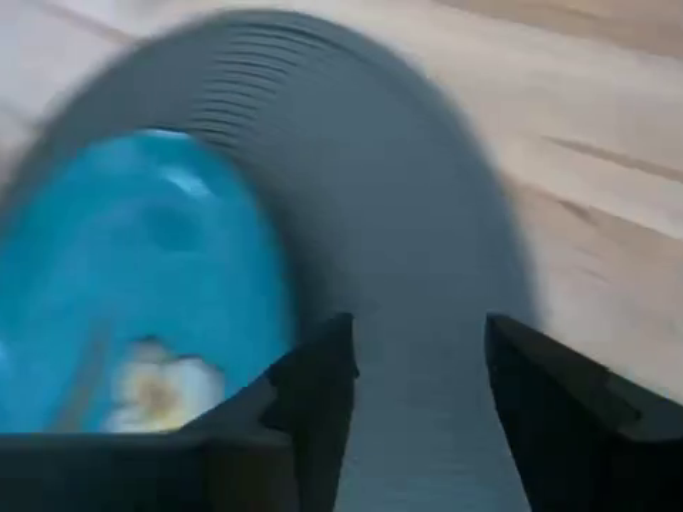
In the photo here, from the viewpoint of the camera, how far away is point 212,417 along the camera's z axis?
62mm

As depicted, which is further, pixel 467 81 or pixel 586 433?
pixel 467 81

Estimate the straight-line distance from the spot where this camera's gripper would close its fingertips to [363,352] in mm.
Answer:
80

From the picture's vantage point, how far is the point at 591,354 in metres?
0.147

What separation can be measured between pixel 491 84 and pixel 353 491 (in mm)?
168

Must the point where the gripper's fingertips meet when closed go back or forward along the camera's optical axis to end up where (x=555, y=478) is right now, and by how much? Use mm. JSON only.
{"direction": "back", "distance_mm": 37}

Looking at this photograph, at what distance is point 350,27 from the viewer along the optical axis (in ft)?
0.717

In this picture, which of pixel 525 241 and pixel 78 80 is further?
pixel 78 80

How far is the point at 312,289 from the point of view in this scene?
7.98 inches

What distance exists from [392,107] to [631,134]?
0.094 metres

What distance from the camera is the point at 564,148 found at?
0.162 meters

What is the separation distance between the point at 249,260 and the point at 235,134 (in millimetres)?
74

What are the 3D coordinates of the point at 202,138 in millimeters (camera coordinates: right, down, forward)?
(-74, -63, 253)

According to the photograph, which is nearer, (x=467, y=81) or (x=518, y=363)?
(x=518, y=363)

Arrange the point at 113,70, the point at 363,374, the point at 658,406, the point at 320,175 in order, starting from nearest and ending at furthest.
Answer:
the point at 658,406, the point at 363,374, the point at 320,175, the point at 113,70

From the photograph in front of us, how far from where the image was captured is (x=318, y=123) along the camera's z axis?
217 millimetres

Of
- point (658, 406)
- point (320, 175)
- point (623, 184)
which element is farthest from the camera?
point (320, 175)

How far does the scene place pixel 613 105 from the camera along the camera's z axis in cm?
15.6

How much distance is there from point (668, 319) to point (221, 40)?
0.825 ft

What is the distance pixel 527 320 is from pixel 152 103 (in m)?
0.241

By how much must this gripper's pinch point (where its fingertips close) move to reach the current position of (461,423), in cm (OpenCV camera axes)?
(2.4, 4.1, 5.4)

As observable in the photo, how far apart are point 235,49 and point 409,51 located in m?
0.104

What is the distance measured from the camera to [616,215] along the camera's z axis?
15.0 cm

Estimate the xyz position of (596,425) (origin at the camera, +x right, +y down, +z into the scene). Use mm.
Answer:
(35, 23, 60)

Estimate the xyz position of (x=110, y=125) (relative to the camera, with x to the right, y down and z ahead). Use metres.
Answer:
(-0.142, -0.080, 0.295)

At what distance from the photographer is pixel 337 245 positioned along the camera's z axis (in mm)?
200

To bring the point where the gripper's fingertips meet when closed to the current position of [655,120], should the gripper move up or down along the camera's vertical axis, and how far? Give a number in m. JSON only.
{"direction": "up", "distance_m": 0.065}
